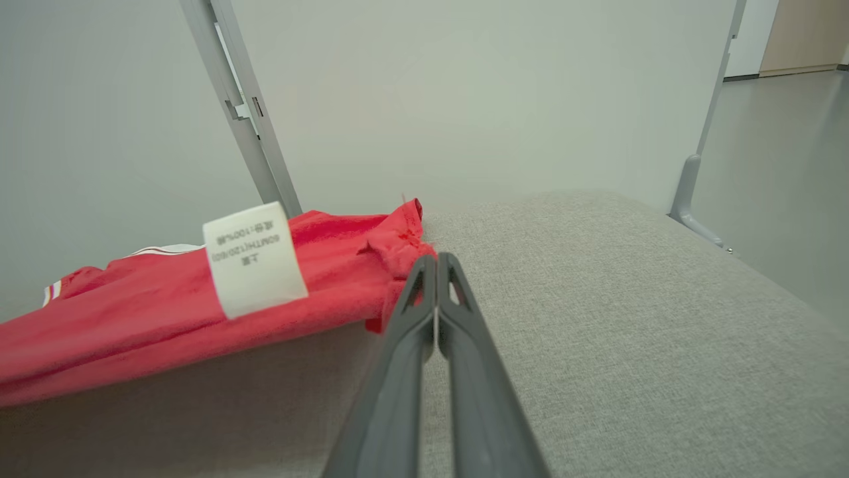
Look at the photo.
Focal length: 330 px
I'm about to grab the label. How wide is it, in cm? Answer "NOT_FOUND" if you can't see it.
around 2.6 centimetres
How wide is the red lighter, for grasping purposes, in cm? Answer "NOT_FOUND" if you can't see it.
NOT_FOUND
